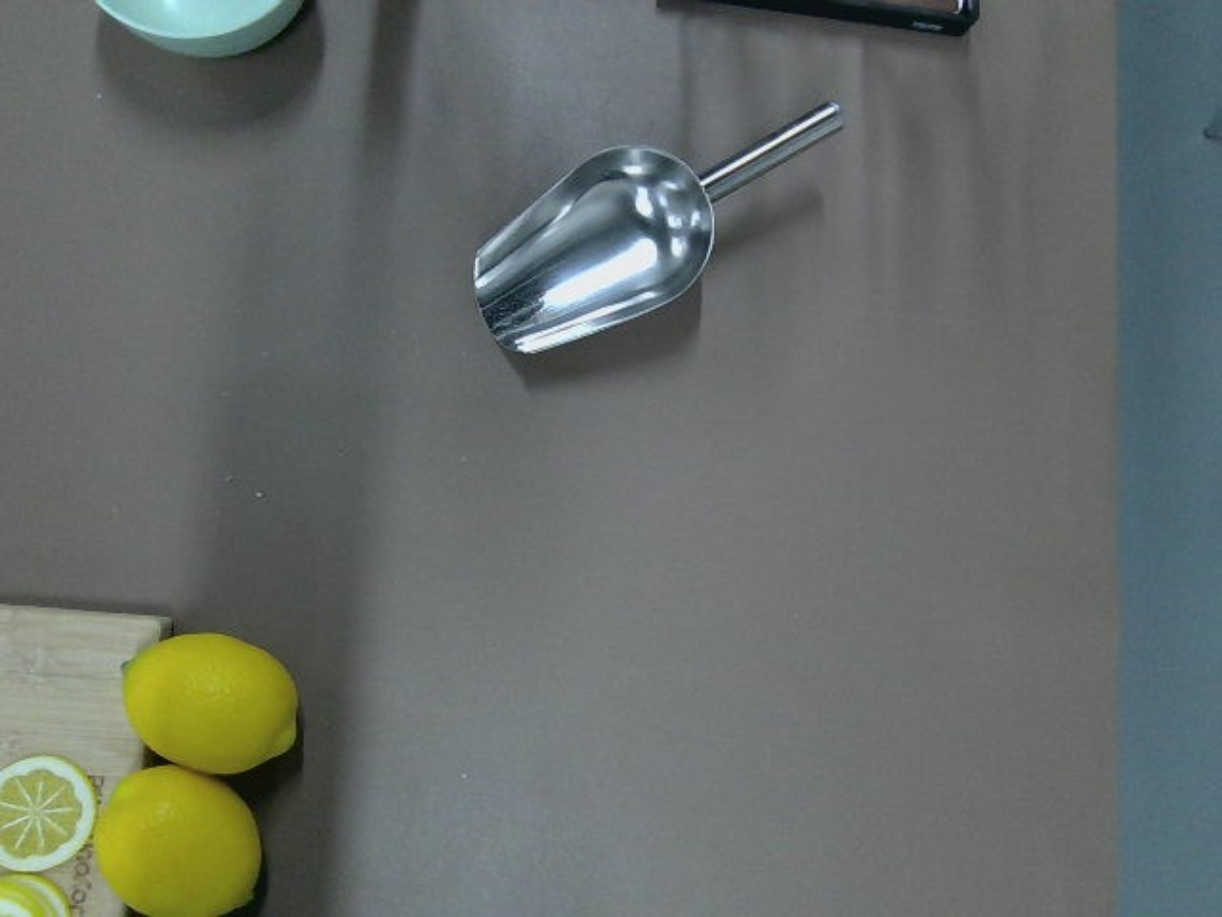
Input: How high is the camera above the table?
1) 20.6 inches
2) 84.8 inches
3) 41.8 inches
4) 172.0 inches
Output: 1)
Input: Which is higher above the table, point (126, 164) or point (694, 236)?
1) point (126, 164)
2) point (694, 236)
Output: 2)
